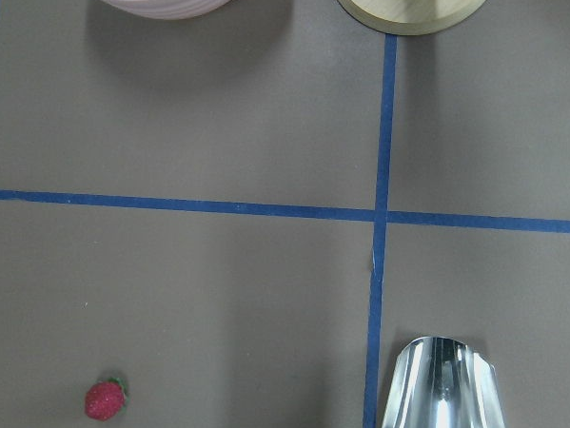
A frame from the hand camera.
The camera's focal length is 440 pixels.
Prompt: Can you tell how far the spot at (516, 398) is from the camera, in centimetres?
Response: I'd say 34.1 cm.

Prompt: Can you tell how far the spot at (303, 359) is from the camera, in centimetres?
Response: I'd say 36.9 cm.

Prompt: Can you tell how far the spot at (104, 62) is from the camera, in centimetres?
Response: I'd say 42.0 cm.

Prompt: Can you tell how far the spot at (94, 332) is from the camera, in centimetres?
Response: I'd say 40.0 cm.

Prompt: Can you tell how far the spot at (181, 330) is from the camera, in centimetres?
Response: I'd say 38.7 cm.

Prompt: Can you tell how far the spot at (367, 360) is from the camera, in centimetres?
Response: I'd say 36.1 cm.

